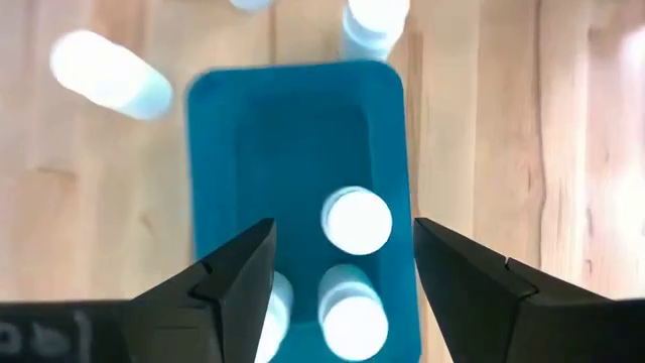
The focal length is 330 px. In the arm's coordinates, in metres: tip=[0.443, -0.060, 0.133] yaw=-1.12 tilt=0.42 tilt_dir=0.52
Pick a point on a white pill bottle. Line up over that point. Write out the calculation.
White pill bottle: pixel (375, 18)
Going straight down, the gripper lands at: (345, 222)
Offset right in the picture ≈ 0.018 m
Offset up in the picture ≈ 0.115 m
Picture right, in the arm's axes = (cos(yaw), sin(yaw)) = (cos(-1.12), sin(-1.12)) = (0.436, -0.900)
Picture up, in the arm's axes = (-sin(yaw), cos(yaw)) = (0.900, 0.436)
Move = offset right · picture right + offset up · picture up = 0.018 · (0.436, -0.900) + 0.115 · (0.900, 0.436) = (0.111, 0.034) m
Goal = tip + move = (0.443, -0.060) + (0.111, 0.034) = (0.554, -0.026) m
Length of the move = √(0.111² + 0.034²) = 0.116 m
Lined up before the move (within 0.02 m)? 0.116 ≥ 0.02, so no
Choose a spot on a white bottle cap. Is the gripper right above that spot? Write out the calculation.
White bottle cap: pixel (357, 215)
Going straight down, the gripper lands at: (345, 222)
Offset right in the picture ≈ 0.006 m
Offset up in the picture ≈ 0.004 m
Picture right, in the arm's axes = (cos(yaw), sin(yaw)) = (cos(-1.12), sin(-1.12)) = (0.436, -0.900)
Picture up, in the arm's axes = (-sin(yaw), cos(yaw)) = (0.900, 0.436)
Move = offset right · picture right + offset up · picture up = 0.006 · (0.436, -0.900) + 0.004 · (0.900, 0.436) = (0.006, -0.004) m
Goal = tip + move = (0.443, -0.060) + (0.006, -0.004) = (0.449, -0.064) m
Length of the move = √(0.006² + (-0.004)²) = 0.007 m
Lined up (within 0.02 m)? 0.007 < 0.02, so yes
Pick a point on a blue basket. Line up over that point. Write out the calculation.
Blue basket: pixel (296, 127)
Going straight down, the gripper lands at: (345, 222)
Offset right in the picture ≈ -0.034 m
Offset up in the picture ≈ 0.067 m
Picture right, in the arm's axes = (cos(yaw), sin(yaw)) = (cos(-1.12), sin(-1.12)) = (0.436, -0.900)
Picture up, in the arm's axes = (-sin(yaw), cos(yaw)) = (0.900, 0.436)
Move = offset right · picture right + offset up · picture up = -0.034 · (0.436, -0.900) + 0.067 · (0.900, 0.436) = (0.045, 0.060) m
Goal = tip + move = (0.443, -0.060) + (0.045, 0.060) = (0.488, 0.000) m
Length of the move = √(0.045² + 0.060²) = 0.075 m
Lined up before the move (within 0.02 m)? 0.075 ≥ 0.02, so no
